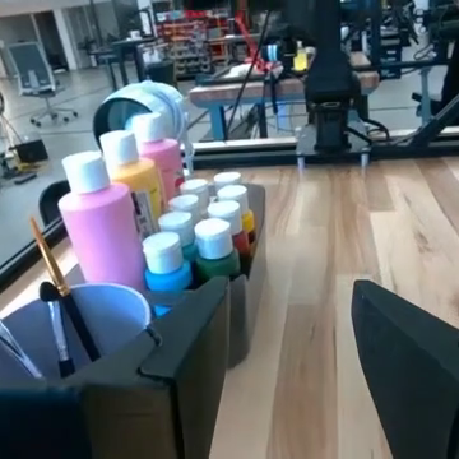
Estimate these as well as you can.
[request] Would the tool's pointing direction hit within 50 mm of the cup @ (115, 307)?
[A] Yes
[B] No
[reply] [B]
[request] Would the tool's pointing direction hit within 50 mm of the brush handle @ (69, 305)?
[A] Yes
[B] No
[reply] [B]
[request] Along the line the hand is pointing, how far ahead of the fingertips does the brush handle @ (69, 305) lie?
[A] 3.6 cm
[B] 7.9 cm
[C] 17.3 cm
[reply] [B]
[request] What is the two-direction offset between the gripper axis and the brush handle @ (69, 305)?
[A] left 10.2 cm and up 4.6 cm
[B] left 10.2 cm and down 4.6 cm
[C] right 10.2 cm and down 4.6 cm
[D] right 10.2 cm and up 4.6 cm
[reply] [B]
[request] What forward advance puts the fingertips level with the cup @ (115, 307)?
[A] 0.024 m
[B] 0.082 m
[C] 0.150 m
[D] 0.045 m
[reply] [B]
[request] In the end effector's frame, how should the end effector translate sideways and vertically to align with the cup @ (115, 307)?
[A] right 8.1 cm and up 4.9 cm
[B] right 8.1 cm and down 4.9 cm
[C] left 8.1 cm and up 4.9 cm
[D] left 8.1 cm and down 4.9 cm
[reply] [D]
